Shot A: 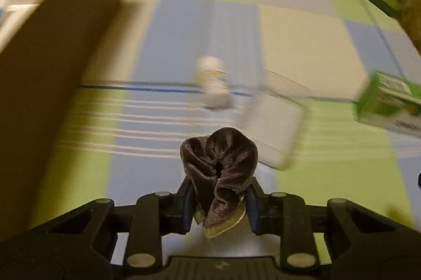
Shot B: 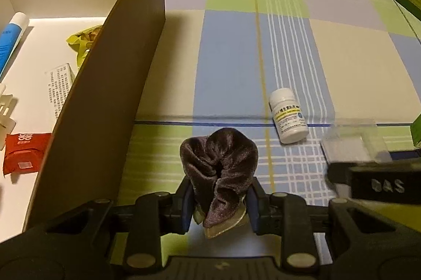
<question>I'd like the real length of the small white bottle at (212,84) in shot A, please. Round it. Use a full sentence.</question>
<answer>Judging from the image, the small white bottle at (212,84) in shot A is about 6cm long.</answer>
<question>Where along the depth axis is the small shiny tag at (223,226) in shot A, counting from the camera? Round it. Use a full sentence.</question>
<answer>Looking through the camera, the small shiny tag at (223,226) in shot A is about 13cm away.</answer>
